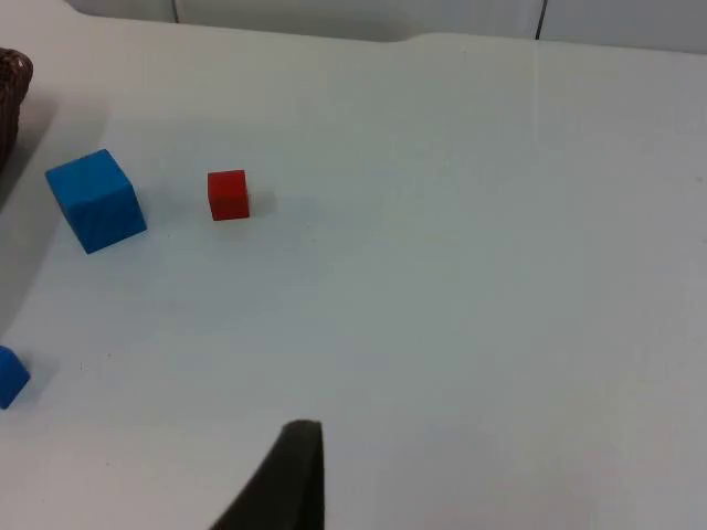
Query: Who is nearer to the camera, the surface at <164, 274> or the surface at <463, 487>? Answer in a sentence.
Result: That's the surface at <463, 487>.
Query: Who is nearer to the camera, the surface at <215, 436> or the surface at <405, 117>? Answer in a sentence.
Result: That's the surface at <215, 436>.
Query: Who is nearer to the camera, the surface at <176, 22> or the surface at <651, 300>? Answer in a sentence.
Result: That's the surface at <651, 300>.
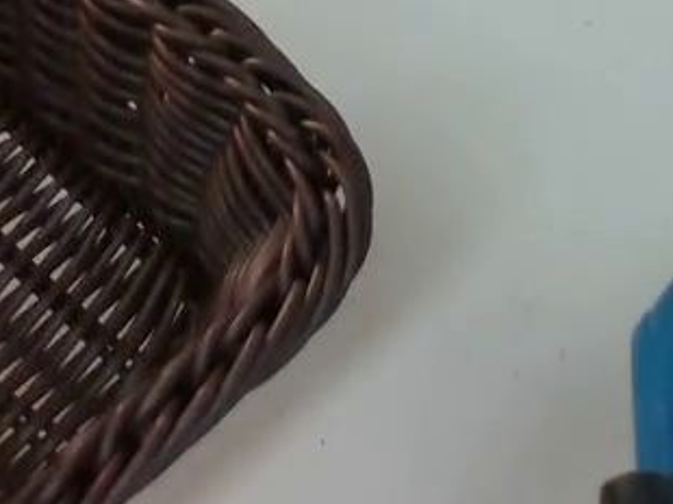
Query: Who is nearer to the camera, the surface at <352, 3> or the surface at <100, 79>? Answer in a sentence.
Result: That's the surface at <100, 79>.
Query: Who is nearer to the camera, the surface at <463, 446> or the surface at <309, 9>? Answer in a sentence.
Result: That's the surface at <463, 446>.
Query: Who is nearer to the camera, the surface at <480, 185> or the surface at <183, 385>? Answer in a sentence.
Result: That's the surface at <183, 385>.
